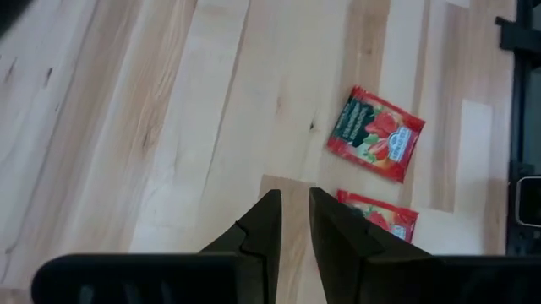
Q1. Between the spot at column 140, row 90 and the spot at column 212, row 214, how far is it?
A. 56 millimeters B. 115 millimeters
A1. B

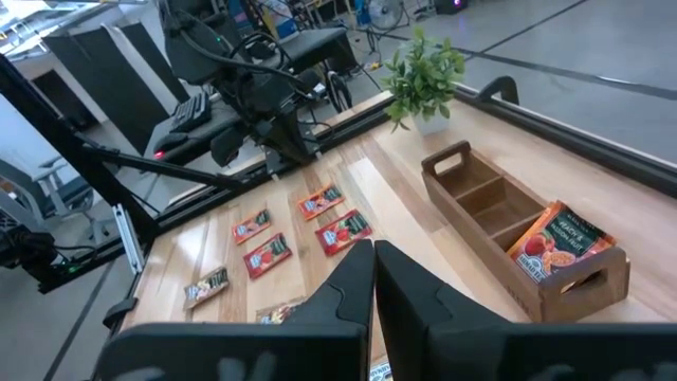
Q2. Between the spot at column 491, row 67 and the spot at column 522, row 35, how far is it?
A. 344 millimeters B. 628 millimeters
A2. B

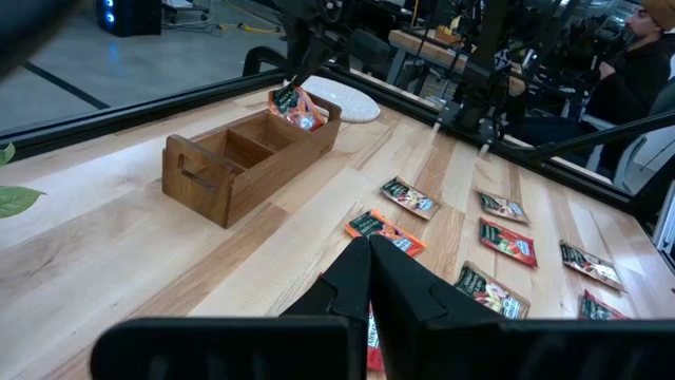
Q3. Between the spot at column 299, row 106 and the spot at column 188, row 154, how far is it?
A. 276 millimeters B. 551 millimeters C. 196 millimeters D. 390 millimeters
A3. C

